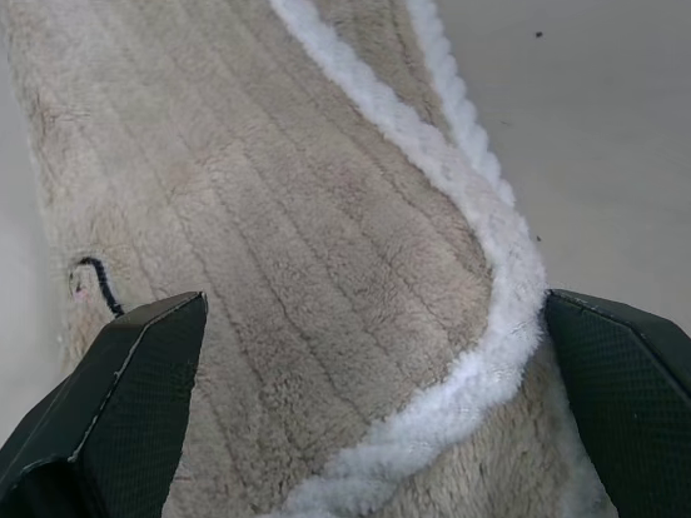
Operator: Find the distance between the point at (162,268) and the beige-tan terry towel located at (307,250). Give it in inches.
Robot: ~1.3 inches
Operator: Give me the range from the camera to the beige-tan terry towel located at (307,250). Give it in inches.
Robot: ~4.1 inches
Operator: How far away does the point at (109,257) sit from the point where this was shot in inches?
Robot: ~4.4 inches
